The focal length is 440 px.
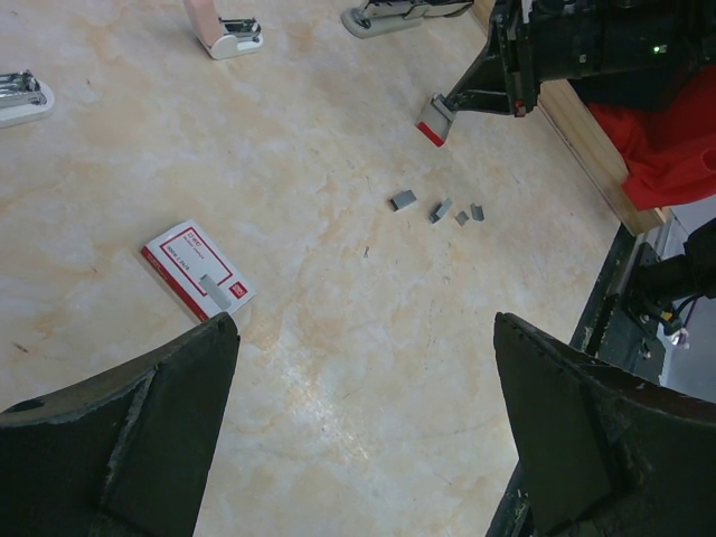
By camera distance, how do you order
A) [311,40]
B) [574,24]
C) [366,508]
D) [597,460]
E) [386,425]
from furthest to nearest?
[311,40] → [574,24] → [386,425] → [366,508] → [597,460]

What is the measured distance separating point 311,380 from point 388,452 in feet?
0.27

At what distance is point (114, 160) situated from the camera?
0.29 meters

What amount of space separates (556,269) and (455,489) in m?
0.33

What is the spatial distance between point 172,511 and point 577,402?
9.3 cm

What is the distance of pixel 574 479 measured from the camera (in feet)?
0.30

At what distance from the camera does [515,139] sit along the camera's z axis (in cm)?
62.4

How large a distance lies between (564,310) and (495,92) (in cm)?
27.2

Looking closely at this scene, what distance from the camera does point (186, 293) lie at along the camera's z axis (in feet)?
0.90

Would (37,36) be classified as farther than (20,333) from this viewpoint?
Yes

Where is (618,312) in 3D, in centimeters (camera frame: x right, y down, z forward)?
(35.0, 6.0, 59.6)

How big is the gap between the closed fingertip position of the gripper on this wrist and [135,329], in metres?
0.18

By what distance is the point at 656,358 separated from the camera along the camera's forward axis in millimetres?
604

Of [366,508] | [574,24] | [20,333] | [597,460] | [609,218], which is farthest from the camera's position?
[609,218]

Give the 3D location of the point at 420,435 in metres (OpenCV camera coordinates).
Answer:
(0.045, 0.133, 0.349)

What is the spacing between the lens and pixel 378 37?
20.68 inches

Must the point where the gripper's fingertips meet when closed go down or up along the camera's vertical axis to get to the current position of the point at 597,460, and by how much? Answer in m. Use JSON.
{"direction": "down", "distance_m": 0.017}

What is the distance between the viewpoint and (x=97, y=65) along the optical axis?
31.0 centimetres

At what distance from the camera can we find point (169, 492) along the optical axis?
3.88 inches

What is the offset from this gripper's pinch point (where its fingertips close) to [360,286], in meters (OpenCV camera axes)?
(-0.003, -0.004, 0.221)

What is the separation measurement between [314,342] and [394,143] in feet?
0.80

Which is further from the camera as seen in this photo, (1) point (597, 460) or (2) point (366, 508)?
(2) point (366, 508)

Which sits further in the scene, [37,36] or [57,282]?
[37,36]

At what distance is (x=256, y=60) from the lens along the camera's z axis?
398mm

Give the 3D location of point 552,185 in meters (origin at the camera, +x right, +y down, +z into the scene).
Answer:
(0.276, -0.123, 0.638)

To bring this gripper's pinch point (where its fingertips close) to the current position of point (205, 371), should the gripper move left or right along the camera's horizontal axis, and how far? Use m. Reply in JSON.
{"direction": "left", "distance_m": 0.044}

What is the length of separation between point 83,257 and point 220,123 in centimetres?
15.3
